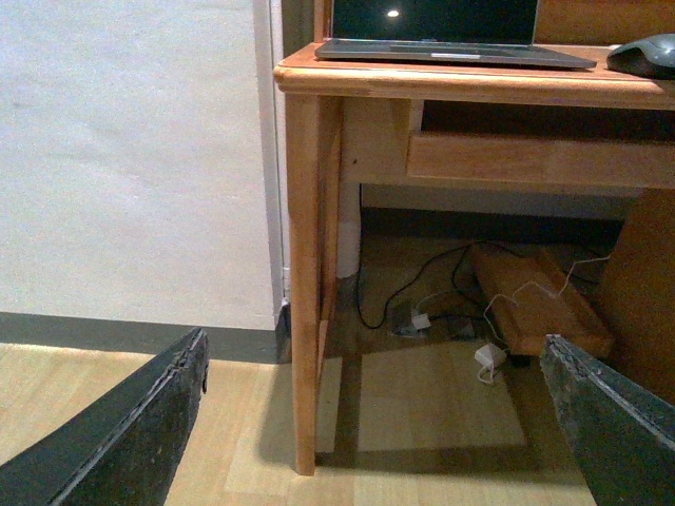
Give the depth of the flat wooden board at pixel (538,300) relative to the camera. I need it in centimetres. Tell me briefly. 112.2 centimetres from the camera.
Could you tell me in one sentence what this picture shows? A wooden desk with an open laptop and a dark mouse on top stands by a white wall, with cables and white plugs on the floor beneath it and two dark gripper fingers at the lower edges.
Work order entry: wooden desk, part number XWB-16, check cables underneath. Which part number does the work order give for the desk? The work order gives the desk's part number as XWB-16.
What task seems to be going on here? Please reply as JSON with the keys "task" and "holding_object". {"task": "unclear; the open gripper is facing a desk with cables under it", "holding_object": false}
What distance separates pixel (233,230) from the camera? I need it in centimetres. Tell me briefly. The depth is 86.1 centimetres.
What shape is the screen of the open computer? Rectangular, as far as visible
